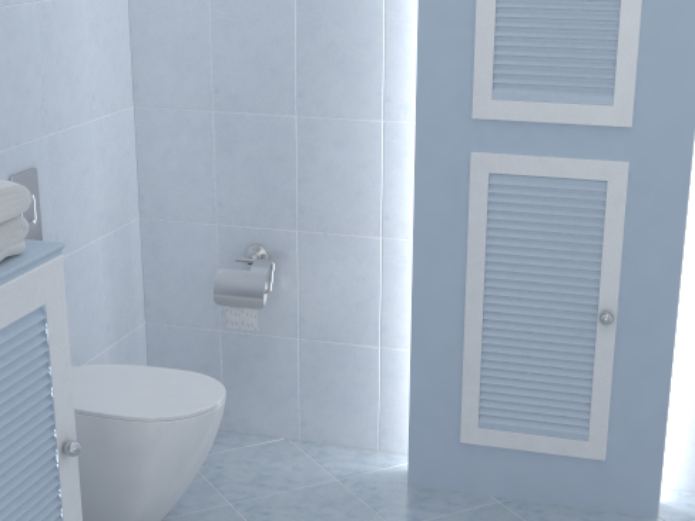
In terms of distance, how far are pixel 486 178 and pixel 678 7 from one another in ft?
2.05

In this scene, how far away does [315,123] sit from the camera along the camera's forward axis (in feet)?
11.8

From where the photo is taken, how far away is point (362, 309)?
3.69 m

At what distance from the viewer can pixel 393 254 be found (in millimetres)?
3619

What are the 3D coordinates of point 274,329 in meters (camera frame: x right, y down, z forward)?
(-0.22, 0.21, 3.80)

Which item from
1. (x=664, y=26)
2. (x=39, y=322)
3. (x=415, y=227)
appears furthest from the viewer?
(x=415, y=227)

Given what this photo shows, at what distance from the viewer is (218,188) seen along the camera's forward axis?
3.73m

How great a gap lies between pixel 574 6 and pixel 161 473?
153 cm

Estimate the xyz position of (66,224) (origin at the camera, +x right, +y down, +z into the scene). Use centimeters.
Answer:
(-75, -10, 341)

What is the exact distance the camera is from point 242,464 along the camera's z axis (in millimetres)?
3702

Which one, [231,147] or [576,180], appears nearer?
[576,180]

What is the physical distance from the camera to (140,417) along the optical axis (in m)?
3.07

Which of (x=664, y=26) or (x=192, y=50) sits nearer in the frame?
(x=664, y=26)

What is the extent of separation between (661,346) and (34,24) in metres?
1.78

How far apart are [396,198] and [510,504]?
91 centimetres

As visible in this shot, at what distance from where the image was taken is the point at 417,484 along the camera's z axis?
11.7 feet

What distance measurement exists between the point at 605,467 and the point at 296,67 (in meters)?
1.39

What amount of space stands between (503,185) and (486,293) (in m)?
0.29

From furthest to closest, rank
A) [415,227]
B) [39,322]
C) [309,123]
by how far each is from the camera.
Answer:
[309,123]
[415,227]
[39,322]

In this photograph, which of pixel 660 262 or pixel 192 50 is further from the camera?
pixel 192 50

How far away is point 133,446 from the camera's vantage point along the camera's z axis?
3.10 meters

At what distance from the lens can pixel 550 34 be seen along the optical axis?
3.13m

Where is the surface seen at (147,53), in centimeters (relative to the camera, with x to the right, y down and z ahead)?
(-57, -59, 368)
